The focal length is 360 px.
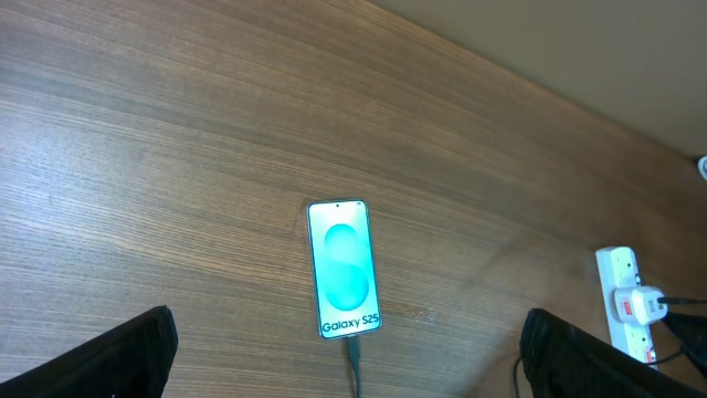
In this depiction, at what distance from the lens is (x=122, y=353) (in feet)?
0.24

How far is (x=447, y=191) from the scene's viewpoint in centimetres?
46.6

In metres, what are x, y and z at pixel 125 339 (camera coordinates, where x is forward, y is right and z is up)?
(0.074, -0.048, -0.029)

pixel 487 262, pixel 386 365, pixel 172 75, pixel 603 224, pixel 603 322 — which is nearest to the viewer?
pixel 172 75

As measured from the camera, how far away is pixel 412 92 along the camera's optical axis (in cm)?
47.4

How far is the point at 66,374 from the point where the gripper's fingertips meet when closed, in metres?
0.06

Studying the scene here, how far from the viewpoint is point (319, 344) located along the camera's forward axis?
1.235ft

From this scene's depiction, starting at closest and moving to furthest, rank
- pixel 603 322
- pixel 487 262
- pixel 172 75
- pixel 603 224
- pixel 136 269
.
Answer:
pixel 136 269, pixel 172 75, pixel 487 262, pixel 603 322, pixel 603 224

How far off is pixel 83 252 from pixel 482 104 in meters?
0.50

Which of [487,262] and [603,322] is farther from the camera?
[603,322]

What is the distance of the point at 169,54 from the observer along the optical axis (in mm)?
374

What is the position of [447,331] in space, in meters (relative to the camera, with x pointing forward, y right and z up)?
(0.432, 0.113, -0.158)

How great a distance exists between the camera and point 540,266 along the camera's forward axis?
499 mm

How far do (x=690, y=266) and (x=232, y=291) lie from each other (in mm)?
754

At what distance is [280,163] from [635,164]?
60.8 centimetres

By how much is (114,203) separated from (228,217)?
10.2cm

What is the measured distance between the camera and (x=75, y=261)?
31.5 centimetres

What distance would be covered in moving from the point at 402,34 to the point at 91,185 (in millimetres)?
405

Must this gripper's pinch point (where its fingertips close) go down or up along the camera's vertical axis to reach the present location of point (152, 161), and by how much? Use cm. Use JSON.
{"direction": "up", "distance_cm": 7.1}

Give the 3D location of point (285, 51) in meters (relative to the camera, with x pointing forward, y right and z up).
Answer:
(0.421, -0.081, 0.175)

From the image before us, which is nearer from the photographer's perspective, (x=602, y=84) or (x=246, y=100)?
(x=246, y=100)

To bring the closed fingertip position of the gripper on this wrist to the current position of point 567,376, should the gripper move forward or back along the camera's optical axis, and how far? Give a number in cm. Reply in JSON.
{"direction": "back", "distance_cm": 1.7}

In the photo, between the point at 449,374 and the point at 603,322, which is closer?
the point at 449,374

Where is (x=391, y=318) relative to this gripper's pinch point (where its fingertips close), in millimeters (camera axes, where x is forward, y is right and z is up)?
(314, 44, -102)

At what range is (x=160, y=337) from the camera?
87mm

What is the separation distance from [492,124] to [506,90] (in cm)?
6.7

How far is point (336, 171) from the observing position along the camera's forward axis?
1.367ft
